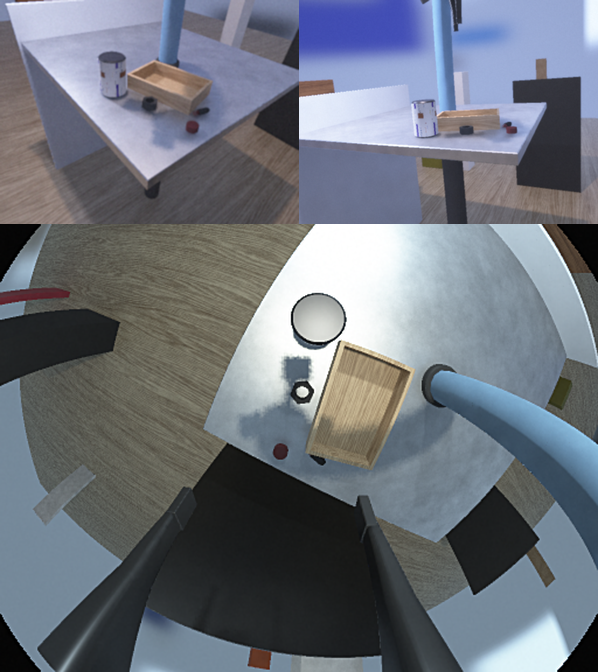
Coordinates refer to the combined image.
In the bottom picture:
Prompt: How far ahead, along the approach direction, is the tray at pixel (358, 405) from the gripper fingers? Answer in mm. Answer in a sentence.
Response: Along where the gripper points, the separation between its tips and the tray at pixel (358, 405) is 305 millimetres.

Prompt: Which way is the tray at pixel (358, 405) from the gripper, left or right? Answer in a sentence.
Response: Relative to the end effector, the tray at pixel (358, 405) falls on the right.

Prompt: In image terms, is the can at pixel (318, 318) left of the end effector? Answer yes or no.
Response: no

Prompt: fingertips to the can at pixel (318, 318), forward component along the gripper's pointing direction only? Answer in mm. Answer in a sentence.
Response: Only counting the approach direction, the can at pixel (318, 318) is forward of the fingertip plane by 202 millimetres.

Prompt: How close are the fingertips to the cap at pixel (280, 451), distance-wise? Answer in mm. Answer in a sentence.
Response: The cap at pixel (280, 451) sits 324 millimetres from the gripper's fingertips.

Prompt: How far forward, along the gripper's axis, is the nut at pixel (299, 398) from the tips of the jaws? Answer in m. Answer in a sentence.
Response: The axial distance from the jaws to the nut at pixel (299, 398) is 0.30 metres.

